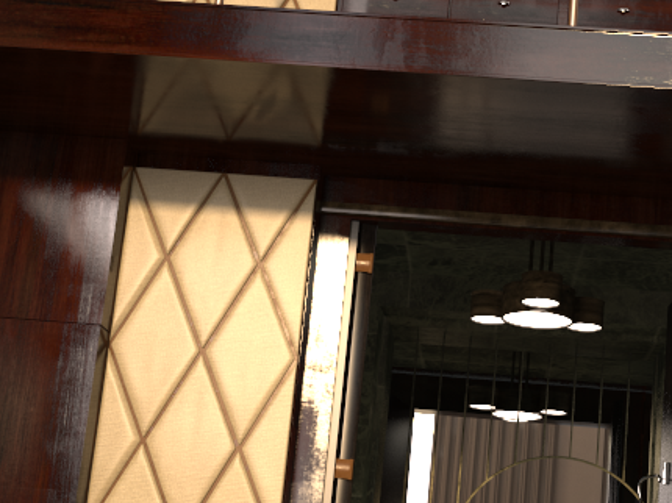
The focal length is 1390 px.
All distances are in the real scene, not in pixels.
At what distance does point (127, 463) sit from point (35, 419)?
12.1 inches

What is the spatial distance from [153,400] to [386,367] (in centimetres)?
193

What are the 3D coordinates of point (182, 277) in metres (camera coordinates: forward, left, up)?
(4.40, 0.48, -0.08)

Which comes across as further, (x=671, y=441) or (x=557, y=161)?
(x=671, y=441)

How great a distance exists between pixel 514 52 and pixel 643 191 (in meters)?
0.93

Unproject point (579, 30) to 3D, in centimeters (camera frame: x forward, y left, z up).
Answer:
(372, -65, 59)

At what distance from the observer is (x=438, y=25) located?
12.4 feet

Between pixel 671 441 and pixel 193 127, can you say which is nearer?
pixel 193 127

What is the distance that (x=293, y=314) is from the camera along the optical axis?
171 inches

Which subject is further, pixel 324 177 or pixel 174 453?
pixel 324 177

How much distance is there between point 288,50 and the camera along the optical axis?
3782 mm

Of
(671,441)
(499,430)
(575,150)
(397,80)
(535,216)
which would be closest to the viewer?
(397,80)

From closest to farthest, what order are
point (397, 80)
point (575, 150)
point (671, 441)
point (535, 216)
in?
point (397, 80)
point (575, 150)
point (535, 216)
point (671, 441)

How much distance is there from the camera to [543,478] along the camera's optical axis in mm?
6010

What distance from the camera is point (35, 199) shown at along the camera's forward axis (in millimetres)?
4428

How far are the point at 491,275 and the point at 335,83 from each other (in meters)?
2.23

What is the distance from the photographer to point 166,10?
3.85 meters

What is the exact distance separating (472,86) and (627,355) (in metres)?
2.70

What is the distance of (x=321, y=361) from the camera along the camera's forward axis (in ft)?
14.5

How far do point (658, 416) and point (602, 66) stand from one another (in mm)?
2649

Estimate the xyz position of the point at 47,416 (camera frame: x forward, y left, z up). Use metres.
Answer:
(4.22, 0.87, -0.50)

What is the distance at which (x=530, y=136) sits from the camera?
13.4 feet

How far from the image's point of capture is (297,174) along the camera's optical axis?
4512 mm
